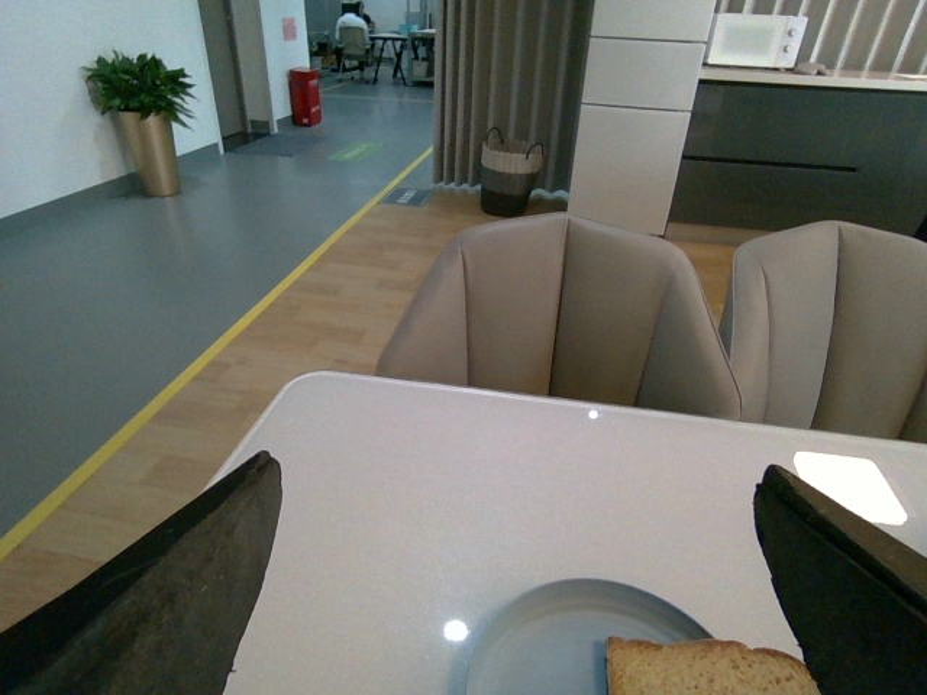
1. The bread near [706, 666] sits on which side of the fingers, left or right?
right
2. Tell me how far into the scene the bread near [706, 666] sits, measured from the camera. I need it in mm. A rough figure will do.
392
